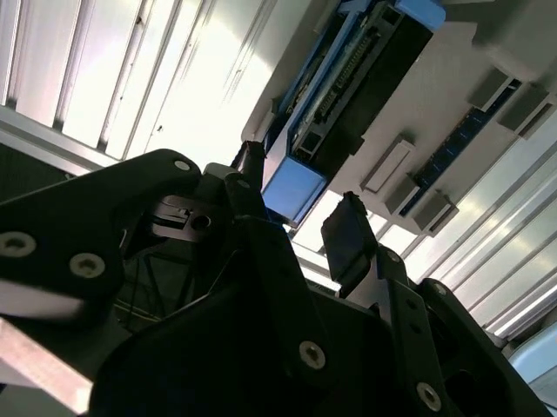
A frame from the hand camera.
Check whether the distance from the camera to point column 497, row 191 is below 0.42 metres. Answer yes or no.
yes
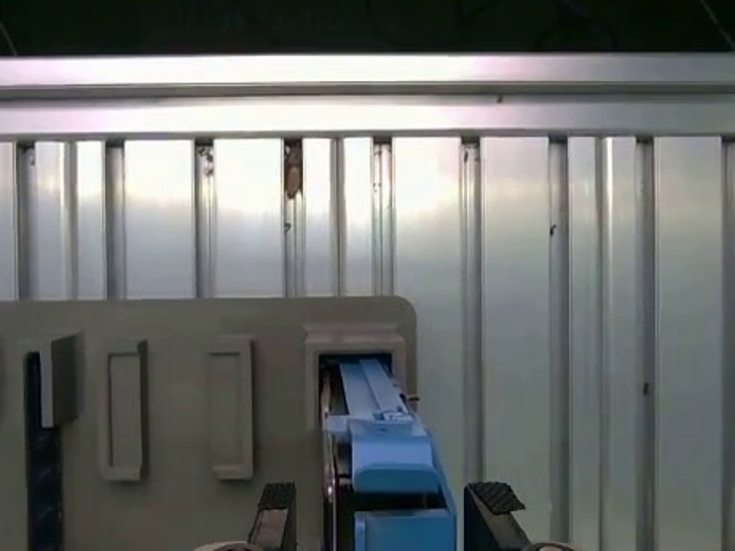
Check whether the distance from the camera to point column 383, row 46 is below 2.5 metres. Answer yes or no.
yes
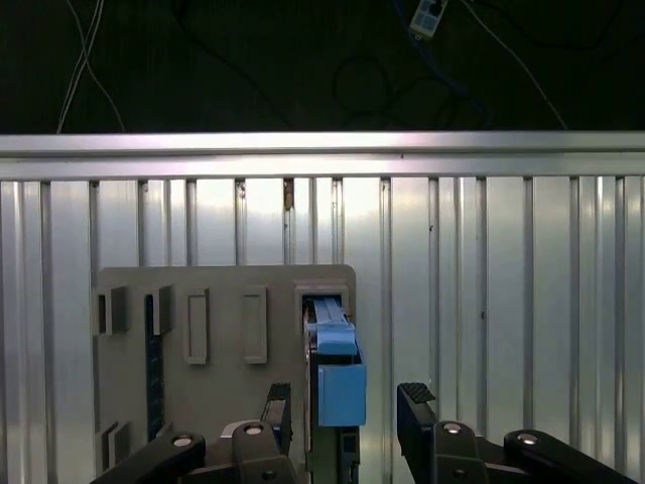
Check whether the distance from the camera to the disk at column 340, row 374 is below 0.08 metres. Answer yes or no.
no
